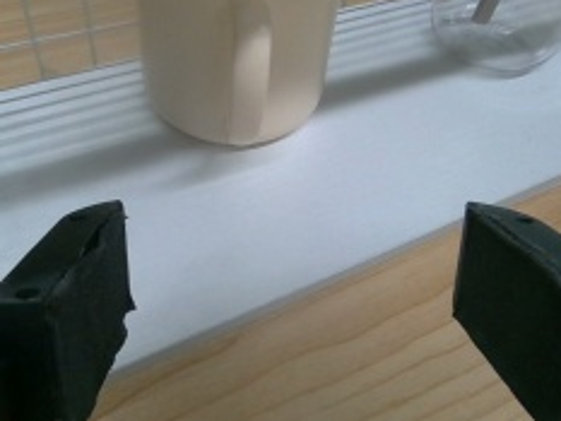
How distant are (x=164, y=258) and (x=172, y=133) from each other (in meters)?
0.066

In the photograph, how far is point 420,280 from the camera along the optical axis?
223 mm

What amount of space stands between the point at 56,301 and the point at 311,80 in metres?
0.173

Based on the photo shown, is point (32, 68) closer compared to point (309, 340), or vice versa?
point (309, 340)

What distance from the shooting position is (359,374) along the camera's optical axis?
194mm

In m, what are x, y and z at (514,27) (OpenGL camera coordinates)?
(0.115, 0.090, -0.266)

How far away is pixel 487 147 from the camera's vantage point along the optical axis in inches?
10.01

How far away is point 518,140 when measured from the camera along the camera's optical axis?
260 mm

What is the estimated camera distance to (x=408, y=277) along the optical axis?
8.78 inches

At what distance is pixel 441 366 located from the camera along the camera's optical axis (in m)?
0.200

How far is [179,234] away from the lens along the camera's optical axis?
202 millimetres

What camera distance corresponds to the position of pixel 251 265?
0.198 metres

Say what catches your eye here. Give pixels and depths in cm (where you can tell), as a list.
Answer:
- clear glass vessel [511, 20]
- cream mug [237, 20]: 16.0 cm

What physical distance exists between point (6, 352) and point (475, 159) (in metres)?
0.225

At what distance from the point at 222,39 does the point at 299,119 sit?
62 millimetres

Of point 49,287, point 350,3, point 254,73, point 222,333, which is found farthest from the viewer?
point 350,3

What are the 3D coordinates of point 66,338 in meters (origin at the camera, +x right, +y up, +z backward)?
(-0.029, -0.017, -0.070)
